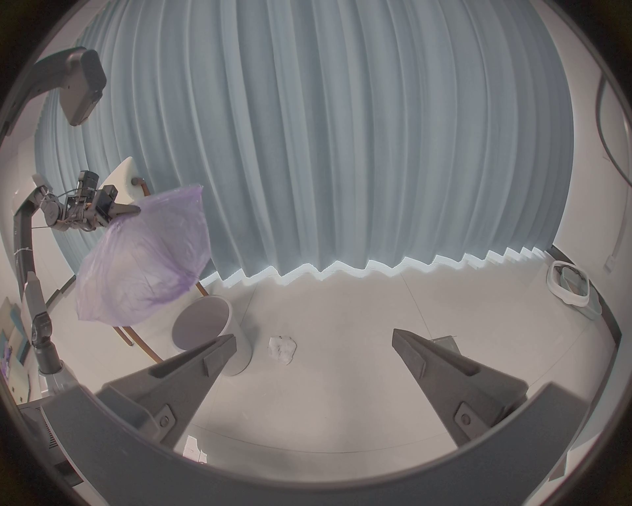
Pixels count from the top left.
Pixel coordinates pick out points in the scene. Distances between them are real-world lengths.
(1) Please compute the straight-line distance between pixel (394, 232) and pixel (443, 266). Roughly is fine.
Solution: 16 inches
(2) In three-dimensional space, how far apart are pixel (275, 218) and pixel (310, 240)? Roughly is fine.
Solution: 8 inches
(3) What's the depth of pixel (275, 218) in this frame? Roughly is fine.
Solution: 30 inches
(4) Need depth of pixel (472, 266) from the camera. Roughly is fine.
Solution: 32 inches
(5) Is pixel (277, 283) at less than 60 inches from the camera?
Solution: Yes
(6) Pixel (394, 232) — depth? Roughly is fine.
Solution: 31 inches
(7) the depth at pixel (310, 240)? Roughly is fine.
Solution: 34 inches
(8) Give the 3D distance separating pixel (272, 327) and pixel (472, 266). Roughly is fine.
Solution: 46 inches
